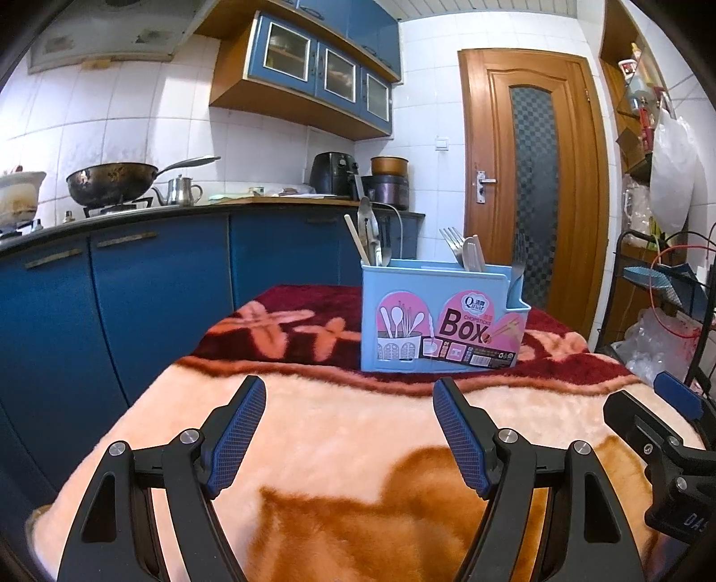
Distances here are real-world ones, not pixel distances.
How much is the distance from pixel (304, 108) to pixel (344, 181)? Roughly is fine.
Around 44 cm, point to point.

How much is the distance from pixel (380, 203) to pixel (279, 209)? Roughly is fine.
Around 72 cm, point to point.

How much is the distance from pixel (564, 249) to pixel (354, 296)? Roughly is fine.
Around 130 cm, point to point.

